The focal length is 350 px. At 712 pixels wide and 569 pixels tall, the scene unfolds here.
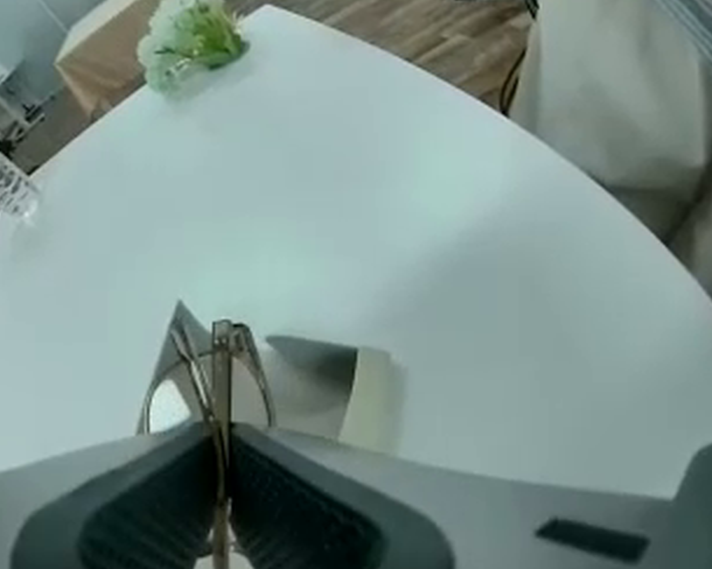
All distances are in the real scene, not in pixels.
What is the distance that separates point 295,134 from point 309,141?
1.9cm

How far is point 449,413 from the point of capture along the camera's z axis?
0.167m

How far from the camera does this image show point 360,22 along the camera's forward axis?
172.6cm

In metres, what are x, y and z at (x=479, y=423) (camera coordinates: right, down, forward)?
(0.057, 0.061, 0.163)

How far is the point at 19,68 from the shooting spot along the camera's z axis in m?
2.646

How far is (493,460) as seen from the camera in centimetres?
15.5

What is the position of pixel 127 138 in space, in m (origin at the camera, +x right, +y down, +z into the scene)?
(-0.282, -0.191, 0.360)

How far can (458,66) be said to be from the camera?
1394 mm

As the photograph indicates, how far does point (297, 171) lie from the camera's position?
257 mm

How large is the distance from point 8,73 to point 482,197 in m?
5.521

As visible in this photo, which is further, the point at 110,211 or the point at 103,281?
the point at 110,211

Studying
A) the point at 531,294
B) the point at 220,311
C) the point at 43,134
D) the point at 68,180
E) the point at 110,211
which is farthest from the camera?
the point at 43,134

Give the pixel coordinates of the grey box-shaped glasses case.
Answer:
[334,383]

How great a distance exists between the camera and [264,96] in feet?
1.041

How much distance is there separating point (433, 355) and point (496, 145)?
142mm

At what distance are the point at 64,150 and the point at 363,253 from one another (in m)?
0.549

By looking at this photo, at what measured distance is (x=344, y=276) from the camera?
21.0 cm

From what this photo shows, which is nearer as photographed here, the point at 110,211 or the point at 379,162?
the point at 379,162
